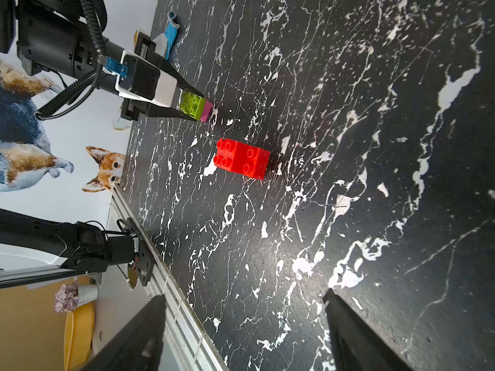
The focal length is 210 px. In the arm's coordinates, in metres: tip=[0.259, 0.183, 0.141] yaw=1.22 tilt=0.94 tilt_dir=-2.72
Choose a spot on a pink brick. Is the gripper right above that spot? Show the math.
Pink brick: at (206, 112)
Going straight down, the gripper lands at: (347, 266)
Error right in the picture ≈ -0.204 m
Error up in the picture ≈ 0.205 m
Picture right, in the arm's axes = (cos(yaw), sin(yaw)) = (cos(1.22), sin(1.22)) = (0.344, 0.939)
Picture up, in the arm's axes = (-sin(yaw), cos(yaw)) = (-0.939, 0.344)
Move = error right · picture right + error up · picture up = -0.204 · (0.344, 0.939) + 0.205 · (-0.939, 0.344) = (-0.263, -0.121) m
Goal = tip + move = (0.259, 0.183) + (-0.263, -0.121) = (-0.004, 0.062) m
Distance to move = √((-0.263)² + (-0.121)²) = 0.289 m
Lined up (within 0.02 m)? 0.289 ≥ 0.02, so no
